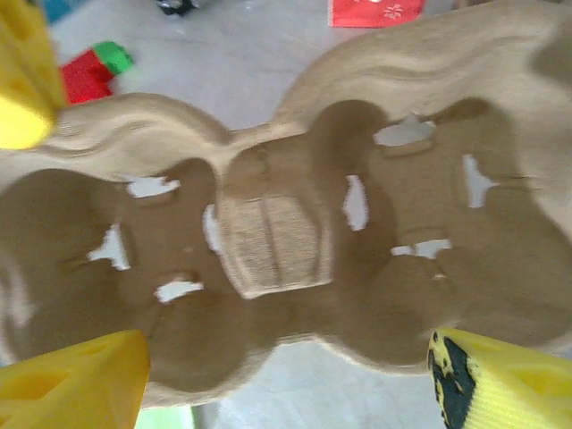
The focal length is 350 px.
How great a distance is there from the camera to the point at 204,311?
147 millimetres

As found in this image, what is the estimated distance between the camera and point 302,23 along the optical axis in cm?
46.2

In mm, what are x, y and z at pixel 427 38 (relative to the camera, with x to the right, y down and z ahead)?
(37, -45, 89)

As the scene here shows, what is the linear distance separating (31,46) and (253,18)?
435 millimetres

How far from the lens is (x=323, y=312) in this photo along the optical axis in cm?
12.1

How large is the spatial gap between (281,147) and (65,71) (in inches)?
18.67

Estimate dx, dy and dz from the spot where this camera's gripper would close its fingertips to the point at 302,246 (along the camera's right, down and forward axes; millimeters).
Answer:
(5, -26, 14)

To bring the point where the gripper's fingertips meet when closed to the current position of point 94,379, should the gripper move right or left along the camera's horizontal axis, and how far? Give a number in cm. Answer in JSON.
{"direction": "left", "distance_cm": 3.9}

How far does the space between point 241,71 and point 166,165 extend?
1.211 ft

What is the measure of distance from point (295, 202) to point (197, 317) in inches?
2.88

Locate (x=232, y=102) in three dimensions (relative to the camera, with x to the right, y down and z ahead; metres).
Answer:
(-0.062, -0.144, 0.445)

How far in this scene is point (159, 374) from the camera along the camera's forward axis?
12.5cm

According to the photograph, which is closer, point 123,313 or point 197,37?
point 123,313

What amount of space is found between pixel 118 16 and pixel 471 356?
1.990ft

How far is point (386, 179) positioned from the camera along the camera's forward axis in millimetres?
149

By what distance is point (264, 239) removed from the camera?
0.351ft

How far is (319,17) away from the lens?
461mm

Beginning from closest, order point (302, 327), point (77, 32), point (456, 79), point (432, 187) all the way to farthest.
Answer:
point (456, 79) < point (302, 327) < point (432, 187) < point (77, 32)

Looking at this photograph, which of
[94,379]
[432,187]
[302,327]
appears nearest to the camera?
[94,379]

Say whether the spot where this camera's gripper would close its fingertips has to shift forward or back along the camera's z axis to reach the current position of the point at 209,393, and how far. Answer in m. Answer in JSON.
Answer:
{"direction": "forward", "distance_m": 0.024}

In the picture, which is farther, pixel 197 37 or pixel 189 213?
pixel 197 37

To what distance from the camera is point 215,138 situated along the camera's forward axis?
4.05 inches

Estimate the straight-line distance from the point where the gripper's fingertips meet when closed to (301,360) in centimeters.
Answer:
28.7

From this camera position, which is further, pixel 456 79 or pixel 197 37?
pixel 197 37

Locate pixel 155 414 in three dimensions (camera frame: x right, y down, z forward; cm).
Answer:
(-12.7, 19.9, 35.0)

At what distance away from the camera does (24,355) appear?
120mm

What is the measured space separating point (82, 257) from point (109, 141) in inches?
2.38
